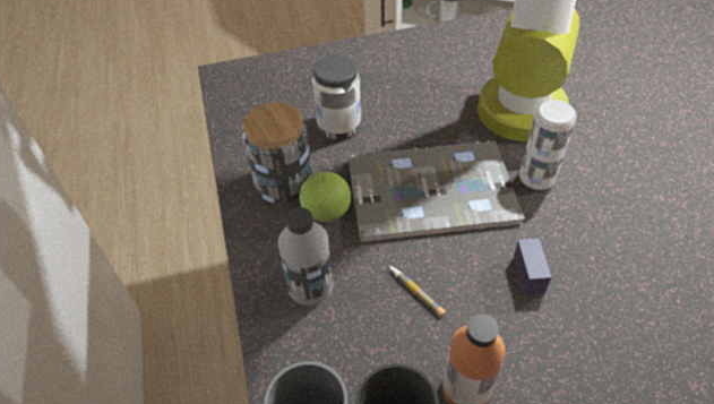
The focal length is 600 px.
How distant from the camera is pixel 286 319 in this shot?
76.1cm

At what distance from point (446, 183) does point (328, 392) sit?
1.209 feet

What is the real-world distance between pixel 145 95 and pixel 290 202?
5.168 feet

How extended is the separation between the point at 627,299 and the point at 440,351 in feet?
0.833

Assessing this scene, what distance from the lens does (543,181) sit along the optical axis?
868 millimetres

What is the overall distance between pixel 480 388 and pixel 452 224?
263 millimetres

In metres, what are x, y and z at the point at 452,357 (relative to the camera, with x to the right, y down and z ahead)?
(0.098, 0.159, 0.615)

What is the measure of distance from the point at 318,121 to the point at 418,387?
1.592 feet

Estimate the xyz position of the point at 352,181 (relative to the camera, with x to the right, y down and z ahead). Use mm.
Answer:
(-7, -30, 890)

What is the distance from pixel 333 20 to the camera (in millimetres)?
2522

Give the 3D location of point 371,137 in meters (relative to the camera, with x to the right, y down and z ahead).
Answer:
(0.024, -0.105, 0.969)

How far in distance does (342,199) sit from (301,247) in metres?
0.151

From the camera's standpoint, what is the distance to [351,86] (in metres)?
0.895

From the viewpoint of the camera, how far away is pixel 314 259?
700 mm

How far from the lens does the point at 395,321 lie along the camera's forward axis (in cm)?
75.5

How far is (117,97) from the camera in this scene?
2.241 m

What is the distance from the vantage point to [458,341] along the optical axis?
607 mm

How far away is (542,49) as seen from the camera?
827mm
